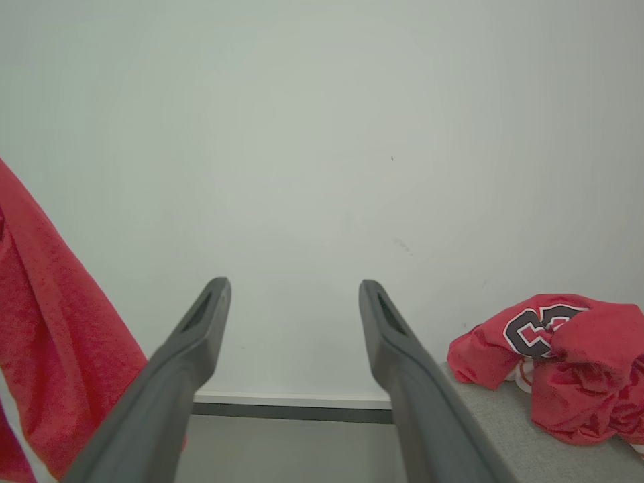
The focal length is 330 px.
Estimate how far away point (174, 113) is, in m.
0.618
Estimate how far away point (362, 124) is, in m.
0.576
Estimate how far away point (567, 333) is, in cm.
27.8
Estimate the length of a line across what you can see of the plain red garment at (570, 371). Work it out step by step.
Real size ≈ 13.0 cm
Edges: (555, 436), (587, 298)
Size in pixels = √((587 - 555)² + (436 - 298)²) = 142 px
